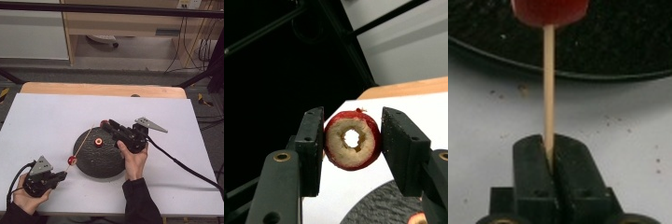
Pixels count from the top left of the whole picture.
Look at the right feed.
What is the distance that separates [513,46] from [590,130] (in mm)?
48

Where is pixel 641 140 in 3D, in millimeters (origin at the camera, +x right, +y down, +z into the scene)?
(34, 13, 169)

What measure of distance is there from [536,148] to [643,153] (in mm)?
79

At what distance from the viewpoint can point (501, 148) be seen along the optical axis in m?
0.151

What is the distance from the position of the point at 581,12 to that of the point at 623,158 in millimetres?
82

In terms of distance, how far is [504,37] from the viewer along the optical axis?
6.41 inches

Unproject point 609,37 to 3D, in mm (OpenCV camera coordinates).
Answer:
(22, -34, 183)

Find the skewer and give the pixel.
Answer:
[546,84]

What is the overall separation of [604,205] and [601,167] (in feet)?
0.265

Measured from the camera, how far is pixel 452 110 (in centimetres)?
15.6

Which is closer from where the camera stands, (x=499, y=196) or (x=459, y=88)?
(x=499, y=196)

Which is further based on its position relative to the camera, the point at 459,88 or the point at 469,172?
the point at 459,88

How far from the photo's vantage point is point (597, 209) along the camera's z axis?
2.97 inches

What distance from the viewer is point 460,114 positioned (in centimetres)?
15.6

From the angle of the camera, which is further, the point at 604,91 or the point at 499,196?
the point at 604,91

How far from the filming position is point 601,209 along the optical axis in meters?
0.076

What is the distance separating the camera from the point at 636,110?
0.178m

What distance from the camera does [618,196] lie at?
150 millimetres
